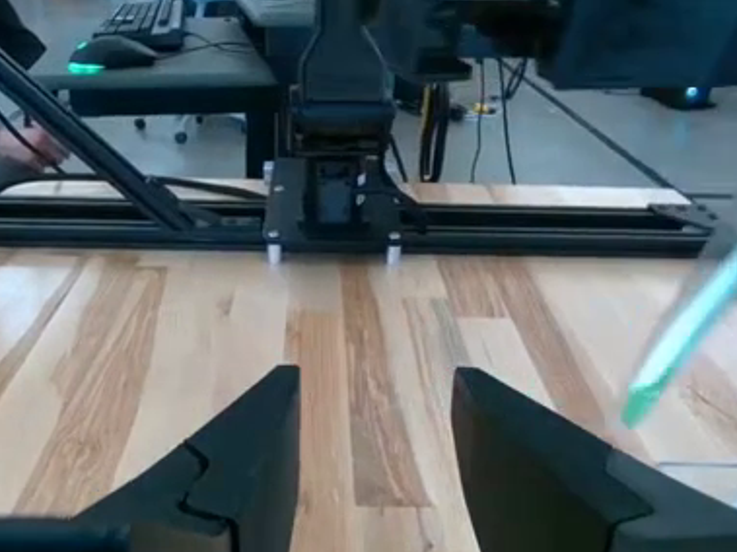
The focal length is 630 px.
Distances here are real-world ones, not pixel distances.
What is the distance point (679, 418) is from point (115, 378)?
0.365 meters

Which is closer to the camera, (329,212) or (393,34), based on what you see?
(393,34)

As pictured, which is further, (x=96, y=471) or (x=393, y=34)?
(x=96, y=471)

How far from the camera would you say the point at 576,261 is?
59.7 cm

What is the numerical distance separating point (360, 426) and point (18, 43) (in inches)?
47.06

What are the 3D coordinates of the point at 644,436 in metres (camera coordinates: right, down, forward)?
(0.168, 0.098, 0.397)

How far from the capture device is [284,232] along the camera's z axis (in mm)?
559

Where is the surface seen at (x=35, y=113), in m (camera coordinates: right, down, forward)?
(-0.273, -0.133, 0.495)

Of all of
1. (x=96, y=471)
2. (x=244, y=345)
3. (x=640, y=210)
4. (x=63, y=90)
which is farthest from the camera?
(x=63, y=90)

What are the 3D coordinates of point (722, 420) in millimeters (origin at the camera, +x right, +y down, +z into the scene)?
(223, 92, 415)

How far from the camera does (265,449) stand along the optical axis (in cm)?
7.2

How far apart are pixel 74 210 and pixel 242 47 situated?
566mm

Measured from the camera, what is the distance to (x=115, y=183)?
537 millimetres

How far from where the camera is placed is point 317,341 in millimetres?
458

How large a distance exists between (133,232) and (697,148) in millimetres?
3916

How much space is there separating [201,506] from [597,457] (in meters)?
0.045

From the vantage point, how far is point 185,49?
1.025 meters

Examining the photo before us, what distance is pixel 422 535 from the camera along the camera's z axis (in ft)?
1.046

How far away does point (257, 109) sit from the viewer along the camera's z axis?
93.5cm

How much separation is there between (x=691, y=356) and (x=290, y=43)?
27.52 inches

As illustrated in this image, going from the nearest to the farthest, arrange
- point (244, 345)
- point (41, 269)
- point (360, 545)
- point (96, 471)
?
1. point (360, 545)
2. point (96, 471)
3. point (244, 345)
4. point (41, 269)

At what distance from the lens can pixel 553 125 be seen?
4136mm

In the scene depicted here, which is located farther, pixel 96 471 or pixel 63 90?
pixel 63 90
